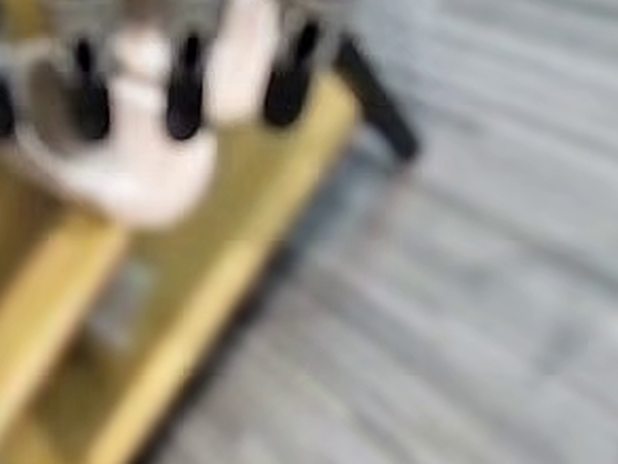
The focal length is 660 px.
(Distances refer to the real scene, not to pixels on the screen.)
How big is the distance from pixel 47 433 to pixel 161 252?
0.225 metres

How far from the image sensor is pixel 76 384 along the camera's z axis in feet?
2.165

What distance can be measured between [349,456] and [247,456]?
114mm

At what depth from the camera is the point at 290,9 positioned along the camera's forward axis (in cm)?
12.9

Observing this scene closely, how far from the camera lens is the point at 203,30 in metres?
0.139

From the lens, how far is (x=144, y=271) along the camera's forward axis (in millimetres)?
668

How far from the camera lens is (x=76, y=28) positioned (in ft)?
0.410

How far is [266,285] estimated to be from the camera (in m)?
0.748

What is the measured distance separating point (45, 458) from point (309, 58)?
24.36 inches

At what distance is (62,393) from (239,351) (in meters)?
0.201

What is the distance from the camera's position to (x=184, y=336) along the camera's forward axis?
0.640 metres

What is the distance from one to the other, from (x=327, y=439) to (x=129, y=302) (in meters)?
0.239

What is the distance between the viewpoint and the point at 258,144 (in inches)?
26.46

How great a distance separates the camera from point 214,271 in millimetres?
642

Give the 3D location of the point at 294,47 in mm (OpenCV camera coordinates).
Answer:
(-3, -39, 144)

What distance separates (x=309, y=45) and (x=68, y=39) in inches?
2.00

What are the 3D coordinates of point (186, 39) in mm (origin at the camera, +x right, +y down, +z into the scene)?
(-26, -41, 141)

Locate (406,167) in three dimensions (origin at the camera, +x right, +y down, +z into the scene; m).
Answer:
(0.095, -0.066, 0.728)
